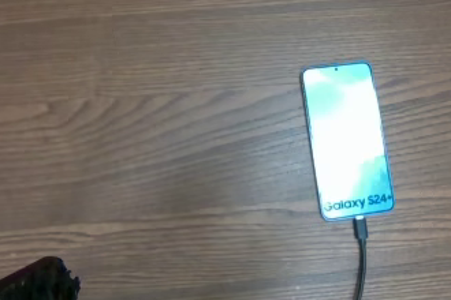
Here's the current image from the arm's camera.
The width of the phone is 7.5 cm.
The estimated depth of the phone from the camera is 46.1 cm.
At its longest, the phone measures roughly 15.6 cm.
